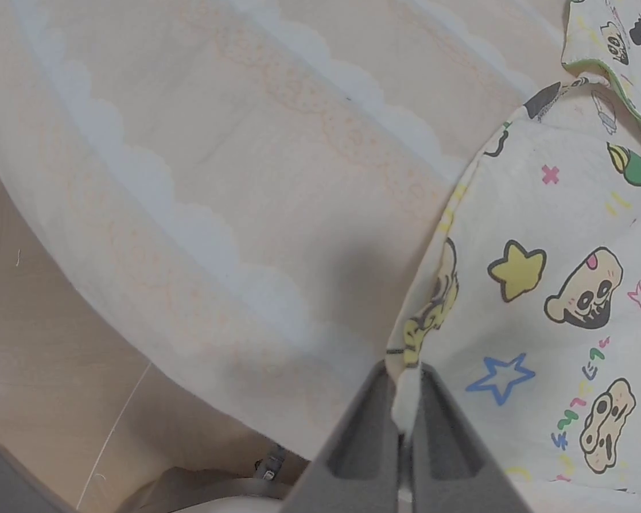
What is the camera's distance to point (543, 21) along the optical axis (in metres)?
0.12

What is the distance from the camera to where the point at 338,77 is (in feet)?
0.34

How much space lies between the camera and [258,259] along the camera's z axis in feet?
0.32

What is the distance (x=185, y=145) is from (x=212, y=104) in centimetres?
1.7

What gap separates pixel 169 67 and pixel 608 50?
0.880ft

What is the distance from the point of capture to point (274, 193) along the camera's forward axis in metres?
0.10

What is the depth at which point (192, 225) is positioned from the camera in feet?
0.32

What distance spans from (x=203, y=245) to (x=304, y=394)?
6.0 centimetres

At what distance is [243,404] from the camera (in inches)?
4.40

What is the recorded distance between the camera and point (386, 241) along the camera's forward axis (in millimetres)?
100

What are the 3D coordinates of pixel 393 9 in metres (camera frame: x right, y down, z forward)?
(0.028, -0.118, 0.110)

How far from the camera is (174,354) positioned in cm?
11.0

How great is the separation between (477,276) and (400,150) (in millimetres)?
59

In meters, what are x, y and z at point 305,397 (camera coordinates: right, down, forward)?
(-0.007, 0.049, 0.103)

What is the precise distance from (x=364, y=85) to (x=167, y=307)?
0.354 feet

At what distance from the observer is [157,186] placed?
0.10 metres

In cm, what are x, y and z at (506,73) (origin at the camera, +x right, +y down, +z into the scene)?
(9.0, -9.3, 11.2)
